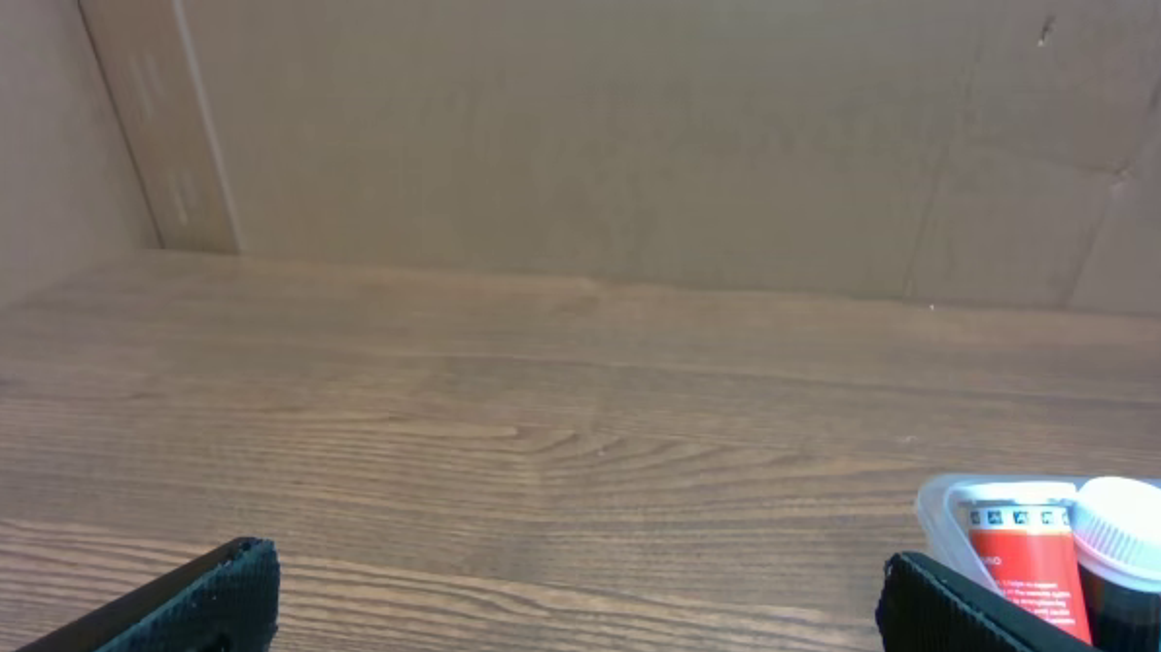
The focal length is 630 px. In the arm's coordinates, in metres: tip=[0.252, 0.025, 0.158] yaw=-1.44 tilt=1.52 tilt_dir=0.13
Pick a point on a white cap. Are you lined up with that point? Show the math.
White cap: at (1134, 524)
Going straight down, the gripper lands: below the image
Error right in the image ≈ 0.172 m
Error up in the image ≈ 0.073 m
Image right, in the arm's axes = (cos(yaw), sin(yaw)) = (cos(-1.44), sin(-1.44)) = (0.130, -0.991)
Image up, in the arm's axes = (-sin(yaw), cos(yaw)) = (0.991, 0.130)
Move = error right × image right + error up × image up = 0.172 × (0.130, -0.991) + 0.073 × (0.991, 0.130) = (0.095, -0.161) m
Goal = tip + move = (0.252, 0.025) + (0.095, -0.161) = (0.347, -0.136) m
Distance to move = √(0.095² + (-0.161)²) = 0.187 m
Lined up (within 0.02 m)? 0.187 ≥ 0.02, so no
